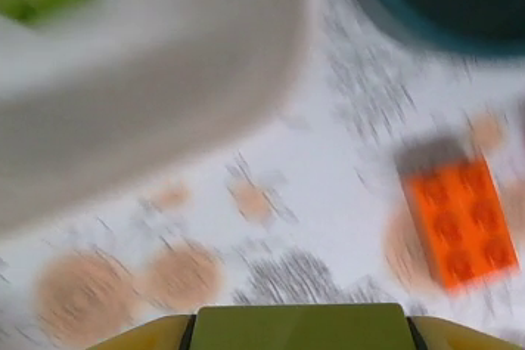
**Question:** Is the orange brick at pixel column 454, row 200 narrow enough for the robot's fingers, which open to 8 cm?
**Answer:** Yes

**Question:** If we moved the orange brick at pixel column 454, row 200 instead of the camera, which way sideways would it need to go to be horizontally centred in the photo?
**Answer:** left

